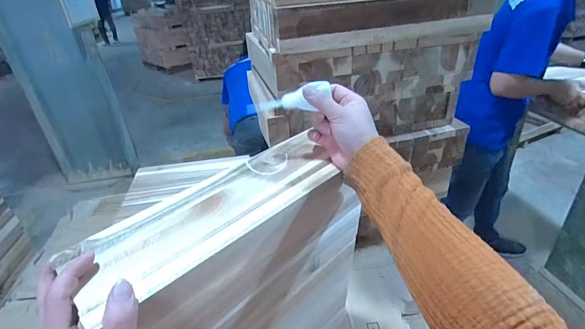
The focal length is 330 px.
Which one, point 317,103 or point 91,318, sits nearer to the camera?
point 91,318

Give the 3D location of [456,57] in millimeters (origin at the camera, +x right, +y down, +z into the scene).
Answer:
(324, -211, 661)

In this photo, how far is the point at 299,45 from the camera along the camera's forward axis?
0.49 meters

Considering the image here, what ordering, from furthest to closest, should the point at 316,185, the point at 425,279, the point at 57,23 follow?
the point at 57,23 → the point at 316,185 → the point at 425,279

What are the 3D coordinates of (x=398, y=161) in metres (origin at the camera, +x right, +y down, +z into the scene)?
(0.112, -0.003, 0.356)

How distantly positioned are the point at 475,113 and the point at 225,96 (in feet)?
4.13

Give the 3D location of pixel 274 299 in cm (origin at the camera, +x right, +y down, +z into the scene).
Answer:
(-2.2, 16.9, 42.1)

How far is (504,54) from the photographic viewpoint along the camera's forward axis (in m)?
1.12

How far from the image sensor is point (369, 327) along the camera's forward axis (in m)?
0.66

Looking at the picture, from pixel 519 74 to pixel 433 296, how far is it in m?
1.10

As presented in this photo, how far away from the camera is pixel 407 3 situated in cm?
49.0

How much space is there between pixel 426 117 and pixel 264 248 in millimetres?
525

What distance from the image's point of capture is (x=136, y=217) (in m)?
0.35

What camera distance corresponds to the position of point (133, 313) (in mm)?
249

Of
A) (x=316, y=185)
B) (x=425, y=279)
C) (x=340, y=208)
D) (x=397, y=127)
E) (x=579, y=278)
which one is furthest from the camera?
(x=579, y=278)

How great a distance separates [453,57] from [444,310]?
1.761 ft

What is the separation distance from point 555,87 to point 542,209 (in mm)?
1276

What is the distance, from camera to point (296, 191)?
0.37 metres

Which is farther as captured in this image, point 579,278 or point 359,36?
point 579,278

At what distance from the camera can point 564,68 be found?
4.818 ft

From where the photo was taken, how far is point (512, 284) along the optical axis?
268 mm

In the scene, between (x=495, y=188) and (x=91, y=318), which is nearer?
(x=91, y=318)

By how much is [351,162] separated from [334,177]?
3.7 cm
